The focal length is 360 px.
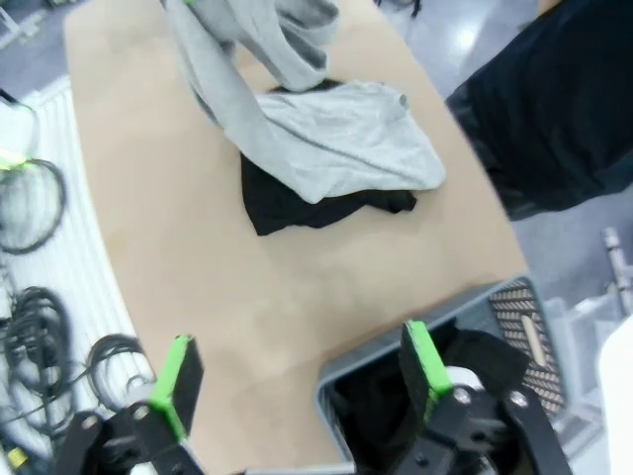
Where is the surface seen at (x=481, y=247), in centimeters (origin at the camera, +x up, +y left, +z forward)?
(-0.4, -25.8, 52.4)

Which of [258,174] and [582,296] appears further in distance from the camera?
[582,296]

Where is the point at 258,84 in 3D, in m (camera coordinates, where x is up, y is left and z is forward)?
(0.260, 0.093, 0.538)

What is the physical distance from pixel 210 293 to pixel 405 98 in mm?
402

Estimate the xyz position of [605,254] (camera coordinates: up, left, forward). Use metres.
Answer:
(-0.049, -1.533, 1.467)

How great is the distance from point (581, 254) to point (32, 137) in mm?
2187

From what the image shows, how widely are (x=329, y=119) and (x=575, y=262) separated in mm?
1605

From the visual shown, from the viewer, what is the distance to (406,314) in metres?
0.504

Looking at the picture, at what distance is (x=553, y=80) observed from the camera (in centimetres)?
41.8

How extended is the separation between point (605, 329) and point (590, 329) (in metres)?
0.089

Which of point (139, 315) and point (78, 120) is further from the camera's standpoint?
point (78, 120)

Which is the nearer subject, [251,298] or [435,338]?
[435,338]

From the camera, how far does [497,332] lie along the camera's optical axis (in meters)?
0.504

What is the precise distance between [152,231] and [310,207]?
23.8 cm

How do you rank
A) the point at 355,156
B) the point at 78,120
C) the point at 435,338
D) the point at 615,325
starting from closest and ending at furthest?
the point at 435,338 < the point at 355,156 < the point at 78,120 < the point at 615,325

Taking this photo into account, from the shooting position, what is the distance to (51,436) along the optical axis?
543 millimetres

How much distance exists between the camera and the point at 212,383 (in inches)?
18.85

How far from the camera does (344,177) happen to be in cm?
46.5

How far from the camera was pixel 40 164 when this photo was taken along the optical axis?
2.061ft

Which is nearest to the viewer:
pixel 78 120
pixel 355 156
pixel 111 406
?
pixel 355 156

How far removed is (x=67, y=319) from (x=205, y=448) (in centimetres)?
41.0

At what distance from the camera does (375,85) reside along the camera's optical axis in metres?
0.506

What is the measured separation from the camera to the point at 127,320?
62.0 cm
